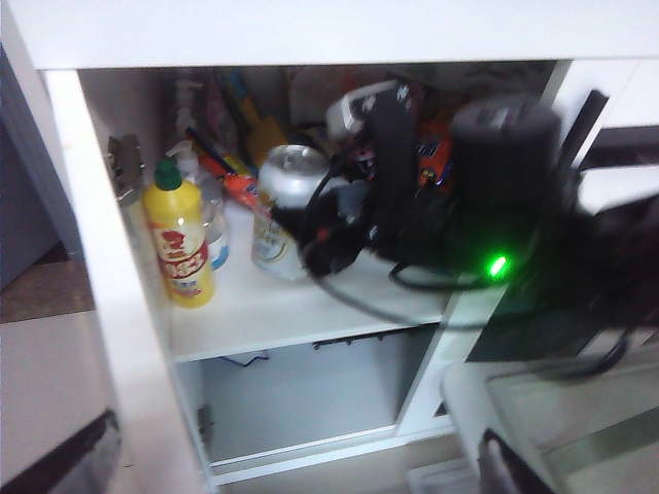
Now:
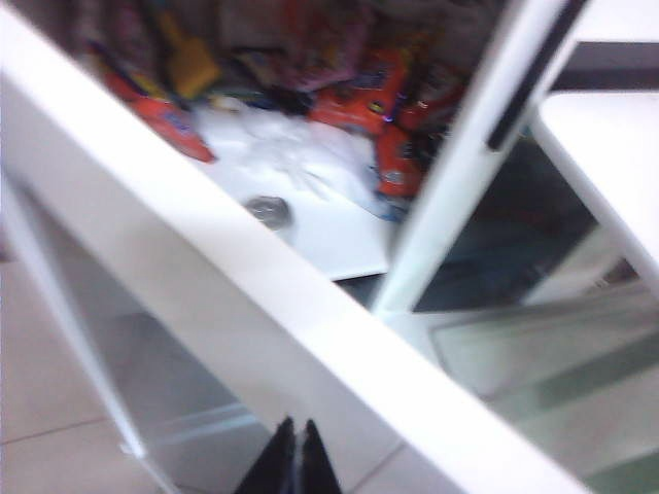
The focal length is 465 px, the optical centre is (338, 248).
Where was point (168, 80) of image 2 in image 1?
[248, 156]
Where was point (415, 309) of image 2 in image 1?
[468, 358]
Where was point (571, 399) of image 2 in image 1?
[629, 449]
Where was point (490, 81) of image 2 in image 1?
hidden
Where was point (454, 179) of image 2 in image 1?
hidden
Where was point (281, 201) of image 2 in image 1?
hidden
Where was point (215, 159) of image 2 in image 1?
hidden
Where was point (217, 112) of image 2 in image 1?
hidden
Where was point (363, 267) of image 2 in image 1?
[420, 316]
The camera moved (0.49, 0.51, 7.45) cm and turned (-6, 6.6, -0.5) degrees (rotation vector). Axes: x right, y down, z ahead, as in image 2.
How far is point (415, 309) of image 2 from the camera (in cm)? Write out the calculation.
In image 1: (468, 358)
Lens distortion: small
With the camera's turn undone = (468, 358) rotated by (6, -6.6, 0.5) degrees = (409, 306)
Parallax in x = 409 - 415 = -6 px, too small to triangulate
Estimated depth ≈ 75.4 cm
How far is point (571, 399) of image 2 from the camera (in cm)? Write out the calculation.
In image 1: (629, 449)
Lens distortion: small
With the camera's turn undone = (629, 449) rotated by (6, -6.6, 0.5) degrees = (549, 386)
Parallax in x = 549 - 571 = -22 px
Pixels from centre = 549 - 338 = 211 px
Depth = (focal length · move right - pixels from centre · move ahead) / parallax = (465 · 0.49 - 211 · 7.45) / (-22) = (227.85 - 1571.95) / (-22) = -1344.1 / (-22) = 61.1 cm
